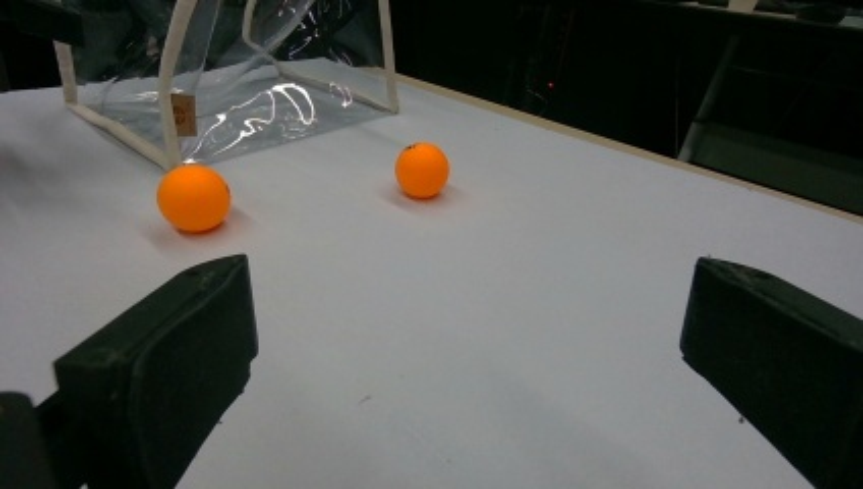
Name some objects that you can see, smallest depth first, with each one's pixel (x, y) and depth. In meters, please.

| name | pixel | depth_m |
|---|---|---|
| orange ball | [194, 198] | 0.253 |
| orange ball | [422, 170] | 0.311 |

